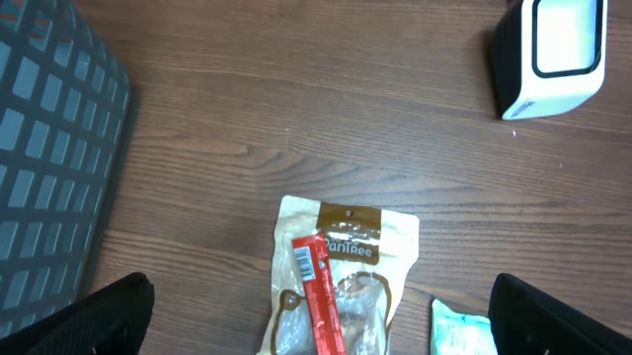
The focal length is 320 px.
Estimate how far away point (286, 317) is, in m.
0.325
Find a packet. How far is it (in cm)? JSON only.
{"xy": [371, 235], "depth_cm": 34.1}
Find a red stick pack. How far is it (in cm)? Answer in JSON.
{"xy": [310, 252], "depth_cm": 32.4}
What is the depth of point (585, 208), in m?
0.369
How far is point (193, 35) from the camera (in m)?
0.400
